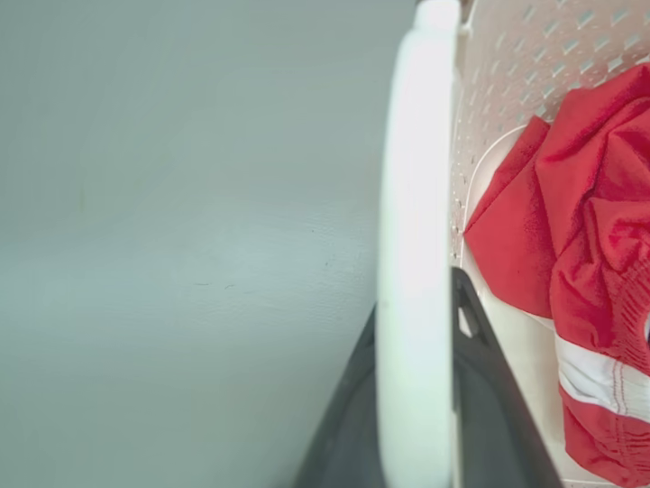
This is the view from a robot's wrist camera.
Question: Figure out the depth difference between the spot at pixel (226, 210) and the closer spot at pixel (599, 448)
Answer: Approximately 0.205 metres.

Question: Figure out the depth difference between the spot at pixel (40, 103) and the closer spot at pixel (632, 293)
Answer: Approximately 0.252 metres.

Question: Figure out the depth difference between the spot at pixel (51, 4) and the closer spot at pixel (597, 331)
Answer: Approximately 0.248 metres.

